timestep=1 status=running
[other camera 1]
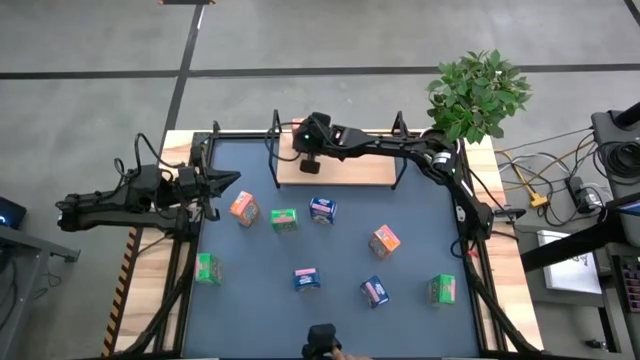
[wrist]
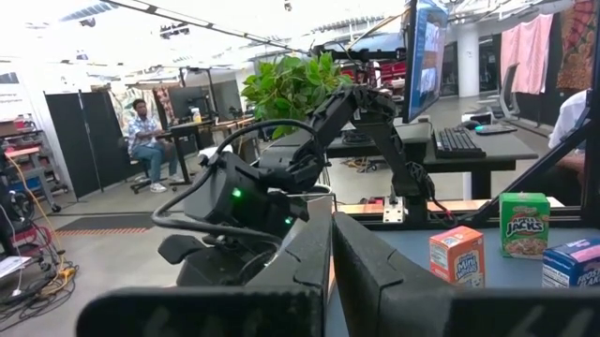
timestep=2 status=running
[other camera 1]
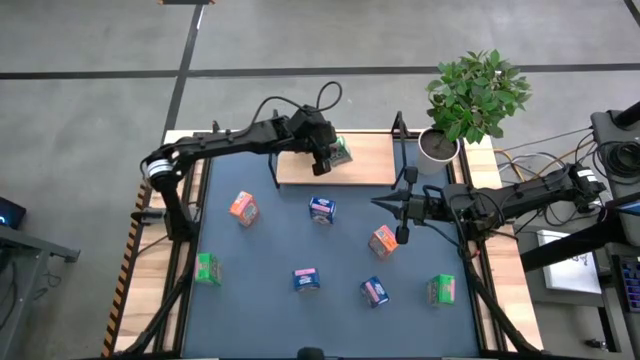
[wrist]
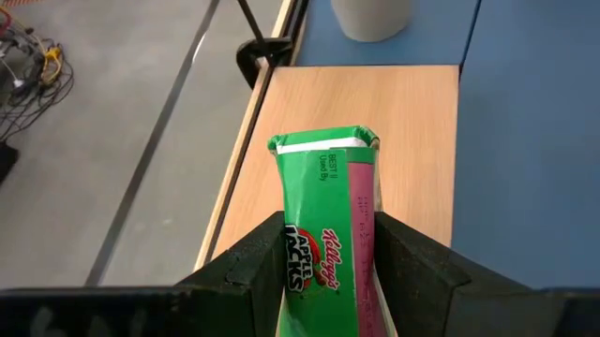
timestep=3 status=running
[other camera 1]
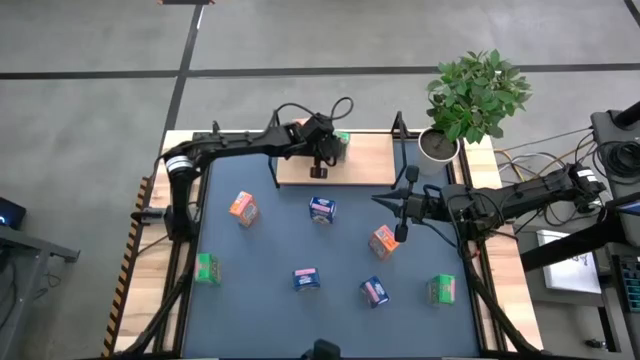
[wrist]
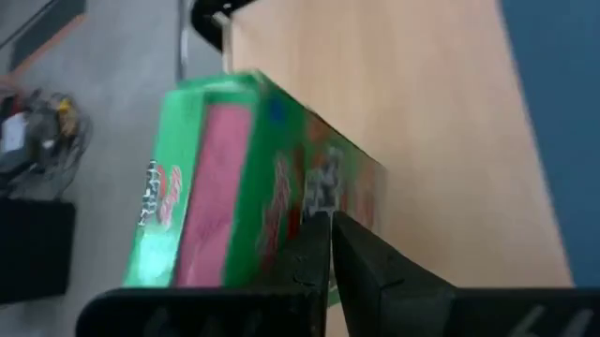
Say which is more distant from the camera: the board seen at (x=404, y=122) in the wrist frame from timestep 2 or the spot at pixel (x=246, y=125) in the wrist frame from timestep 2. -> the spot at pixel (x=246, y=125) in the wrist frame from timestep 2
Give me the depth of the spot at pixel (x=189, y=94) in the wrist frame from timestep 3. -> 0.08 m
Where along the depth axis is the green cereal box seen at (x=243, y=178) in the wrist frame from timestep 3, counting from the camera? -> 0.07 m
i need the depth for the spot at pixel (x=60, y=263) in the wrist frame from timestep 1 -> 2.60 m
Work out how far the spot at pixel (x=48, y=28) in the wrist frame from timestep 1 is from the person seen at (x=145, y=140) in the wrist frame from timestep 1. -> 2.25 m
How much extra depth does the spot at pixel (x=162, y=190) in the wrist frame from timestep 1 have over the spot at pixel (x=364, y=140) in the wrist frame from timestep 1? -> 3.18 m
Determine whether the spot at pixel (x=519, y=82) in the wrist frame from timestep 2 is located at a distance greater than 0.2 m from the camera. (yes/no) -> yes
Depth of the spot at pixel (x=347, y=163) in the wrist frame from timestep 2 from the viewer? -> 0.09 m
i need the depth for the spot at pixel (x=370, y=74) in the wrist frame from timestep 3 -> 0.20 m
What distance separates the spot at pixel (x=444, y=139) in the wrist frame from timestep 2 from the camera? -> 0.26 m
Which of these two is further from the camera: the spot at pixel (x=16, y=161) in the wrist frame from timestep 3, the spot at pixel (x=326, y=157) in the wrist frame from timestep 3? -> the spot at pixel (x=16, y=161) in the wrist frame from timestep 3
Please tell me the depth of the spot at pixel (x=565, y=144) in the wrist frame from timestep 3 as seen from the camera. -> 0.18 m
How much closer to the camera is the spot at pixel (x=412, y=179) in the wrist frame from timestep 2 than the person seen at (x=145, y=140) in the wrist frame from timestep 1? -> 4.02 m
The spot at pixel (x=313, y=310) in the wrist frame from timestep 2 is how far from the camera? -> 0.09 m
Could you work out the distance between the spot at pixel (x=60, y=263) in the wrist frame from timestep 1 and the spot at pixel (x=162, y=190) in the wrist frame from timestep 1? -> 1.85 m
